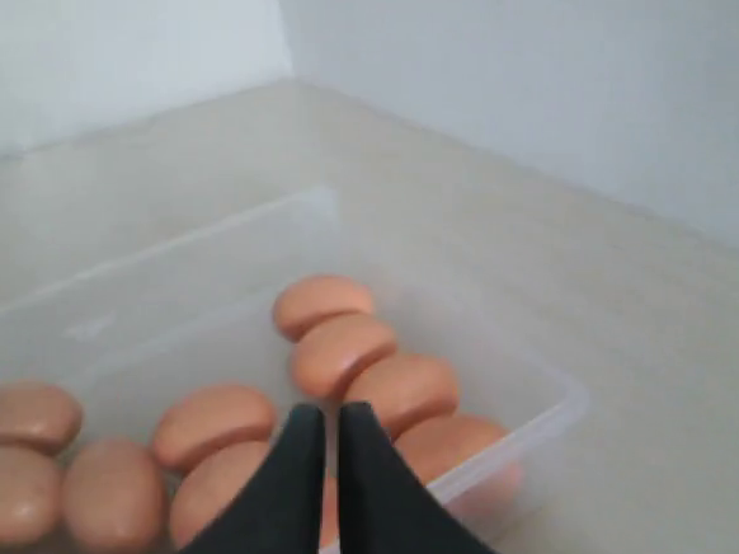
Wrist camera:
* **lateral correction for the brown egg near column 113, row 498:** Left.
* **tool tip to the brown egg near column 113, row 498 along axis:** 115mm.
